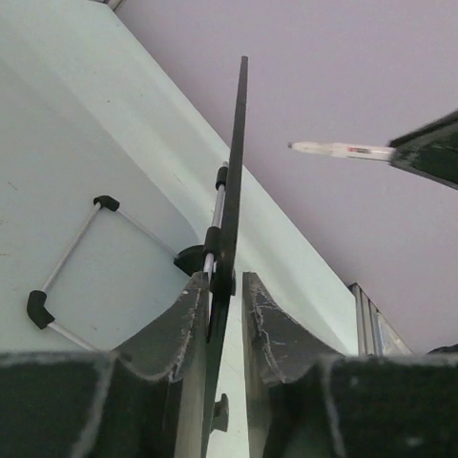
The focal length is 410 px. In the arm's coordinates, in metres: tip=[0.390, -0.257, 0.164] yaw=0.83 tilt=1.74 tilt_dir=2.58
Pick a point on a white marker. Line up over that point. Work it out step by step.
White marker: at (340, 150)
Going straight down, the gripper lands at: (15, 439)
Offset right in the picture ~ 0.073 m
Offset up in the picture ~ 0.163 m
Picture right, in the arm's axes = (cos(yaw), sin(yaw)) = (cos(0.83), sin(0.83)) = (0.675, 0.738)
Picture up, in the arm's axes = (-sin(yaw), cos(yaw)) = (-0.738, 0.675)
Move = offset right * picture right + offset up * picture up = 0.073 * (0.675, 0.738) + 0.163 * (-0.738, 0.675) = (-0.071, 0.164) m
Goal = tip + move = (0.390, -0.257) + (-0.071, 0.164) = (0.319, -0.093) m
Length of the move = sqrt((-0.071)**2 + 0.164**2) = 0.179 m
Lined up before the move (within 0.02 m)? 0.179 >= 0.02, so no
